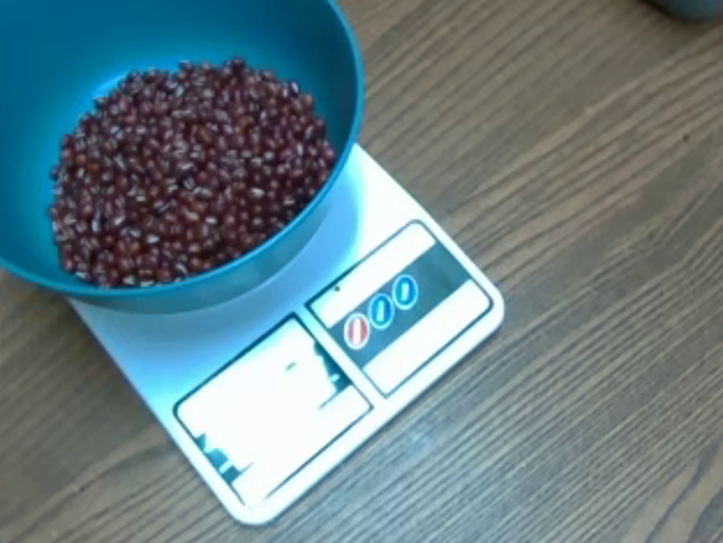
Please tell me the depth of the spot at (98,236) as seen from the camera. 31.8 centimeters.
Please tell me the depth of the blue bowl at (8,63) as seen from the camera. 32.0 centimeters.
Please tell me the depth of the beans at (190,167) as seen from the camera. 32.4 centimeters.
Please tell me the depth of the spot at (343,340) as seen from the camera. 33.2 centimeters.
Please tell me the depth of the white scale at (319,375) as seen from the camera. 32.6 centimeters.
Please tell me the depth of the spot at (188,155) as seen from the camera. 32.9 centimeters.
